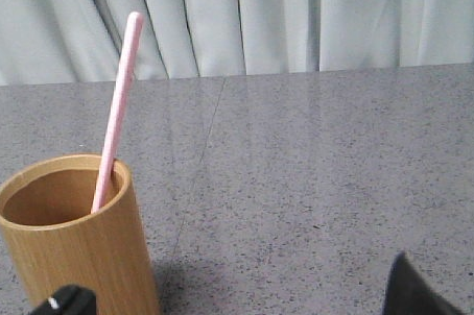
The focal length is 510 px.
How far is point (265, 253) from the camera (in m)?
0.435
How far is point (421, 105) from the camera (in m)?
0.632
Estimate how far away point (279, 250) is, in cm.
43.6
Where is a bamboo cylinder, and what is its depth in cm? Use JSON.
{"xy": [61, 244], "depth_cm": 28.2}
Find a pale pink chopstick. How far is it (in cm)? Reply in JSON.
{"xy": [136, 20], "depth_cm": 31.4}
